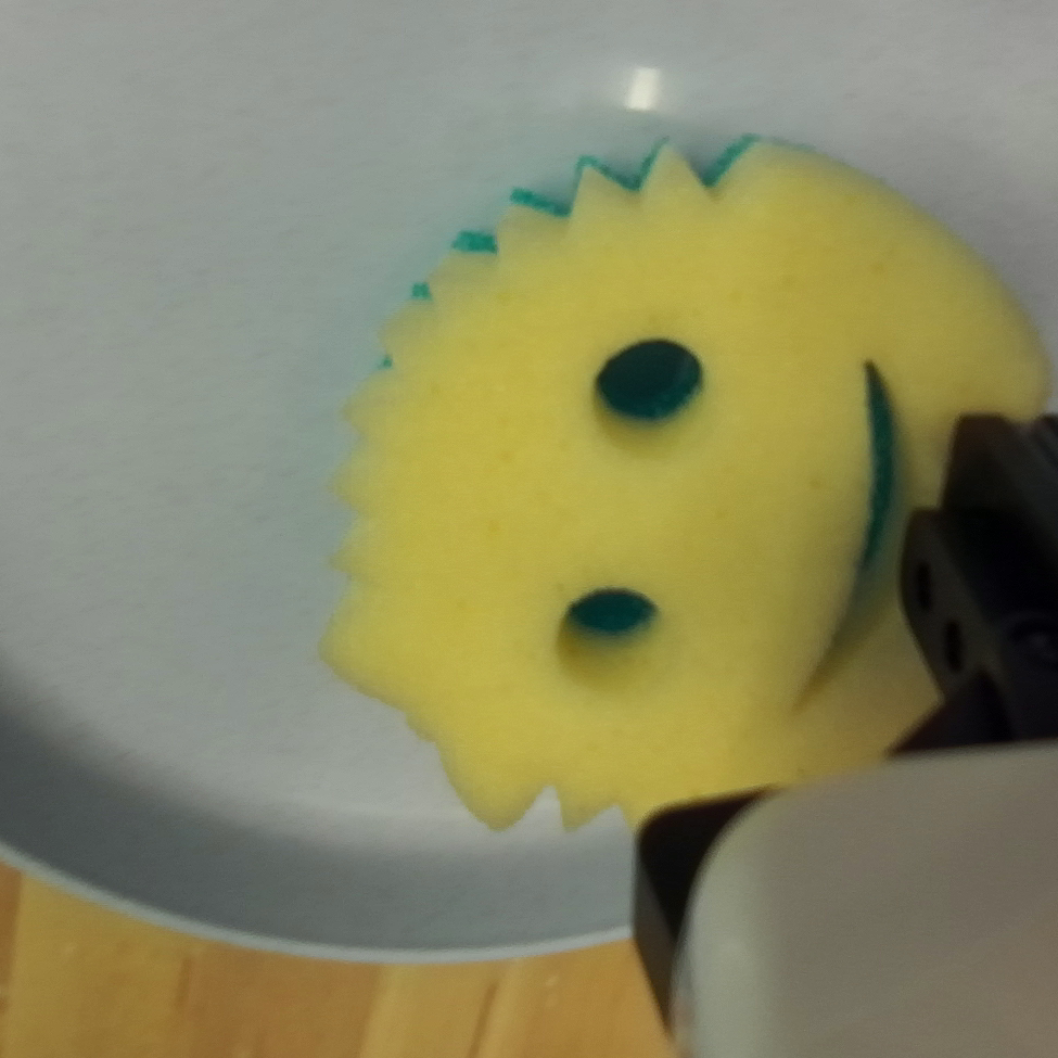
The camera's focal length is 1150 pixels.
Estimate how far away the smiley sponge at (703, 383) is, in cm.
16.0
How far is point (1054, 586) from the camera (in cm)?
12.0
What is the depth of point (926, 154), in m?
0.189
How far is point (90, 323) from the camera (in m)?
0.175
